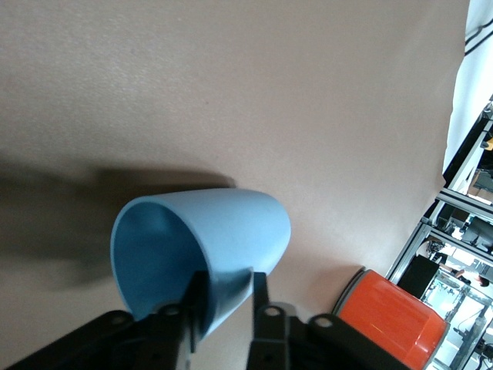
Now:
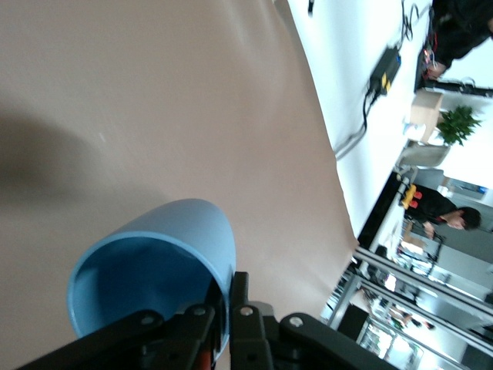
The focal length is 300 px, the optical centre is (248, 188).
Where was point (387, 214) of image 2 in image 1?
[467, 157]
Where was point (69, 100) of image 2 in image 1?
out of view
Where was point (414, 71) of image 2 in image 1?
out of view
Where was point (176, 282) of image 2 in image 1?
moved
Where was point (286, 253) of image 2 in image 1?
[391, 178]
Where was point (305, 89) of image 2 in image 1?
out of view
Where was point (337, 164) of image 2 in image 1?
[460, 65]
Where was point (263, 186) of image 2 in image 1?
[397, 68]
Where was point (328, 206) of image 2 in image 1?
[436, 126]
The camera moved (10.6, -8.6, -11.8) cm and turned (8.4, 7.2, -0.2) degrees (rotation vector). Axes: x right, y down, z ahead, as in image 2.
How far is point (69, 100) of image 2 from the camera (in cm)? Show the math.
Match in image 1: out of view, so can't triangulate
Depth by eye ≈ 22.9 cm
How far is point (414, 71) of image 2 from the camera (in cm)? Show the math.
Match in image 1: out of view, so can't triangulate
Depth by eye ≈ 110.4 cm
